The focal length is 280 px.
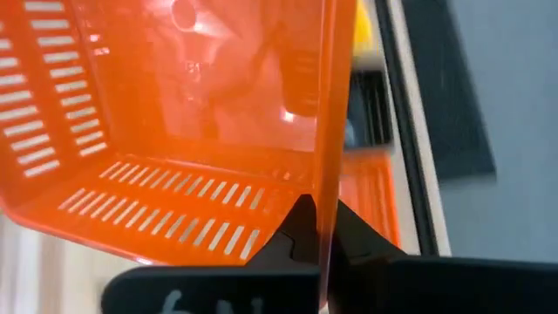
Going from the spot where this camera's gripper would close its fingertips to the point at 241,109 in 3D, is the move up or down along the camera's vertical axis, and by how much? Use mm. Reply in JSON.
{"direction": "up", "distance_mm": 48}

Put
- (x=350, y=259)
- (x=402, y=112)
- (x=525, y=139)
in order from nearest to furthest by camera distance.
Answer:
(x=350, y=259) < (x=402, y=112) < (x=525, y=139)

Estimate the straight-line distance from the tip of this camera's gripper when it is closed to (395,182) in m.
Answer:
0.329

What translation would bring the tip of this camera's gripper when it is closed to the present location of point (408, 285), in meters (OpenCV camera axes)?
(0.007, 0.000, -0.069)

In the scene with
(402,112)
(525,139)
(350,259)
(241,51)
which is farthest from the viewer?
(525,139)

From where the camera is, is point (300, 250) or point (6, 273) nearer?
point (300, 250)

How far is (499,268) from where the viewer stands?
0.113 feet

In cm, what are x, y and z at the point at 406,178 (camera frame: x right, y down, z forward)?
(17.8, 2.8, 41.1)

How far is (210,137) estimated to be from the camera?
179mm

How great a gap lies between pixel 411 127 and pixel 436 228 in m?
0.154

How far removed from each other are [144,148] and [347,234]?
16.1cm

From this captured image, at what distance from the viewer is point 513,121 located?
121.2 centimetres

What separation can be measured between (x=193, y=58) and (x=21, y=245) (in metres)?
0.500

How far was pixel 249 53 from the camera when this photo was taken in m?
0.153

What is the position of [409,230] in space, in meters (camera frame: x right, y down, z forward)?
(0.175, 0.100, 0.395)

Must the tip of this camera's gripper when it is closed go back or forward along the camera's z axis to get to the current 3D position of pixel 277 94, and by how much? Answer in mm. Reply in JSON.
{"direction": "forward", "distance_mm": 50}

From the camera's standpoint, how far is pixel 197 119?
17.6cm

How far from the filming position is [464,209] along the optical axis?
3.835 feet

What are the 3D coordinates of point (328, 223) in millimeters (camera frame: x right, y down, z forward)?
(12, 18, 77)

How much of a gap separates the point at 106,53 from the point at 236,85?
0.084m

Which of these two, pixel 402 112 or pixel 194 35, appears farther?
pixel 402 112

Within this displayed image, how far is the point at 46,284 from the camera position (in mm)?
431

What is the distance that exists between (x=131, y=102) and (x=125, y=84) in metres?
0.011

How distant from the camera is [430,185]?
16.72 inches

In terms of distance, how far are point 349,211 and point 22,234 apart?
1.889 ft

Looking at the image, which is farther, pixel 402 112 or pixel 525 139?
pixel 525 139

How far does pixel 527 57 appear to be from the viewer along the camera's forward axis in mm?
1258
